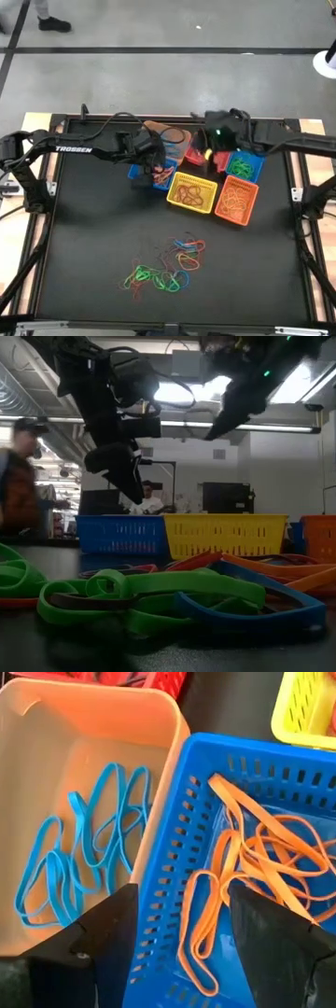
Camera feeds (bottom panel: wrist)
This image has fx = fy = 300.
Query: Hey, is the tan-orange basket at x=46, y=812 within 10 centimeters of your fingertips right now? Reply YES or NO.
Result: NO
